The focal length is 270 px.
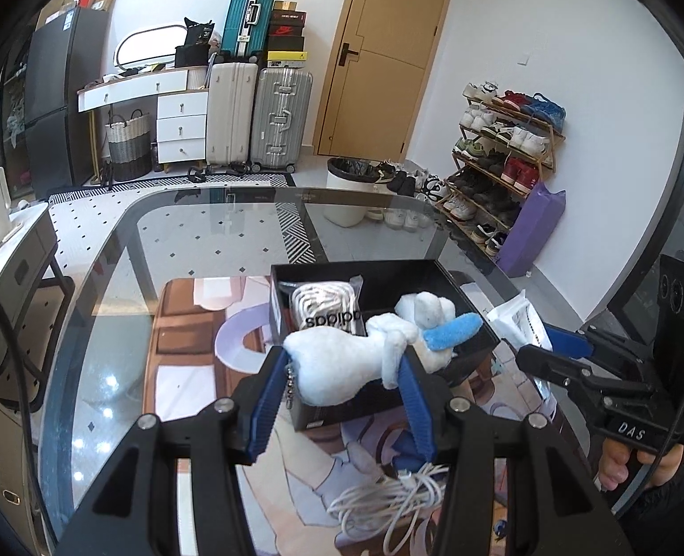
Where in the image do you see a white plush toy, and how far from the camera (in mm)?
(341, 364), 111 mm

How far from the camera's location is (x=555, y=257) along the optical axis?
1232 millimetres

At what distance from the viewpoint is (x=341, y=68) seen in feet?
5.79

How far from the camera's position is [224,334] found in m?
0.24

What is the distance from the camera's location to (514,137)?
1123 mm

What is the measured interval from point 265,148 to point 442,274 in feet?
5.66

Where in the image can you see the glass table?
(190, 235)

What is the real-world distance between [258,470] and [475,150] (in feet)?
6.17

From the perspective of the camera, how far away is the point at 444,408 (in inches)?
3.03

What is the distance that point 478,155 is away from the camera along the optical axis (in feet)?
4.79

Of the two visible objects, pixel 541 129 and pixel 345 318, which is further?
pixel 541 129

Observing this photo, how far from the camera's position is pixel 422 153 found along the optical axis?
2310 millimetres

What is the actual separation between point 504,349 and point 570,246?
137.6cm

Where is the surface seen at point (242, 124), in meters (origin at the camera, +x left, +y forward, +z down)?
(0.642, 1.478, -0.990)

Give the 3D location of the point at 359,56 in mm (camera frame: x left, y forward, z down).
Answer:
(-140, 1712, -1844)

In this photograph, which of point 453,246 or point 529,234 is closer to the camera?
point 453,246

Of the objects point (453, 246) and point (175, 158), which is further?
point (175, 158)

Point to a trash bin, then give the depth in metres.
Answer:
(350, 176), 1.142 metres

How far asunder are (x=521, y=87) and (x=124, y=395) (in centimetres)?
219.7

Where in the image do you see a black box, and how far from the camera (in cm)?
(385,280), 28.0 cm

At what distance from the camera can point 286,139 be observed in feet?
5.33
